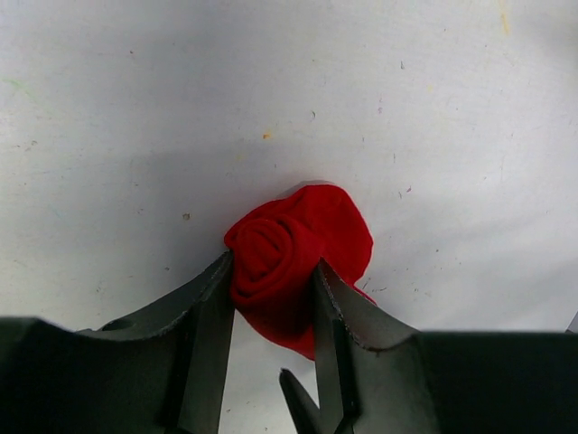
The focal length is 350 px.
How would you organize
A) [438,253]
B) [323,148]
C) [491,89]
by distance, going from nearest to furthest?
[323,148] → [491,89] → [438,253]

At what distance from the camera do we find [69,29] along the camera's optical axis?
9.3 centimetres

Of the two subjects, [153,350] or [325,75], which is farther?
[325,75]

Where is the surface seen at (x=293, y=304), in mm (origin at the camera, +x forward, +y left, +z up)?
(134, -2, -32)

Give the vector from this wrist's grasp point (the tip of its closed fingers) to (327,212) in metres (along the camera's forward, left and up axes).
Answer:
(0.008, -0.024, 0.021)

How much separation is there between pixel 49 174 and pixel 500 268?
1.099 feet

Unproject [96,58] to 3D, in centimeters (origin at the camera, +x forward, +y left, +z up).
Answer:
(9.9, 5.4, 4.5)

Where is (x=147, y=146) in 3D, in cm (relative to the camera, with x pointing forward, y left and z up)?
(11.6, 4.6, 2.4)

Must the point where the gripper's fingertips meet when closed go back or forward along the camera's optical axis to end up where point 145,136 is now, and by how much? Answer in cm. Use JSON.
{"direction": "back", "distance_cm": 3.5}

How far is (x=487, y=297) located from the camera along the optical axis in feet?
1.057

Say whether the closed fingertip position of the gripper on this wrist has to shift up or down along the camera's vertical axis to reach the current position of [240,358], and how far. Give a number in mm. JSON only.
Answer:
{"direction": "down", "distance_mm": 55}

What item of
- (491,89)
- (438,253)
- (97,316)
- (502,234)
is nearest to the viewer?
(97,316)

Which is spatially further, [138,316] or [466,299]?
[466,299]

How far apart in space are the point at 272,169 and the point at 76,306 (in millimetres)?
89

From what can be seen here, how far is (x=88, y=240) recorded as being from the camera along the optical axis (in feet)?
0.390

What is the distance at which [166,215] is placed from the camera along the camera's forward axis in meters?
0.130

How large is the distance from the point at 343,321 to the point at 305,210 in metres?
0.073

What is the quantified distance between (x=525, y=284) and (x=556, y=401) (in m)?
0.399

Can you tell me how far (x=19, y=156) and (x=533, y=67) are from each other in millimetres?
255

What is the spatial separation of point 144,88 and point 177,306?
0.067 meters

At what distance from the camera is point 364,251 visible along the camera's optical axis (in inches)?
6.99

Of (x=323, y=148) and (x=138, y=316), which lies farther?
(x=323, y=148)

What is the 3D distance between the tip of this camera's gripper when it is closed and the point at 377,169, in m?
0.071

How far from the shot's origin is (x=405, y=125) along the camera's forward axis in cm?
17.2

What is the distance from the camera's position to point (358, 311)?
8.7 cm

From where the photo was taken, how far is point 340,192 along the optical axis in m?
0.157

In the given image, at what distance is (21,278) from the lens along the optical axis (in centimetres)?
11.3
